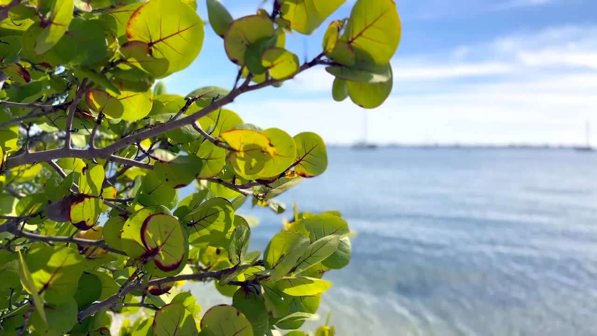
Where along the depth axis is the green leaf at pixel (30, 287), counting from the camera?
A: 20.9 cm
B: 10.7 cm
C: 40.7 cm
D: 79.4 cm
D
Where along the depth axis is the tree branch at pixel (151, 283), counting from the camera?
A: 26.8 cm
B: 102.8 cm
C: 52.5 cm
B
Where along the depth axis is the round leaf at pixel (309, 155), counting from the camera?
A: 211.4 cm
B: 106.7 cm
B
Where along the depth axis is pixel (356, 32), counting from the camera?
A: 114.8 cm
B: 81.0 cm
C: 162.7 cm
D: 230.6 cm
B
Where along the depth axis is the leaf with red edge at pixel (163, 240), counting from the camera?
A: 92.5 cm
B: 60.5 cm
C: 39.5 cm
A
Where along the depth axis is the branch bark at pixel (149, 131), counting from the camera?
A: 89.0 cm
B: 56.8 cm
A
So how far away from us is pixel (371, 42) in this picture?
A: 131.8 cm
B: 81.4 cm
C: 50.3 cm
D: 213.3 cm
B
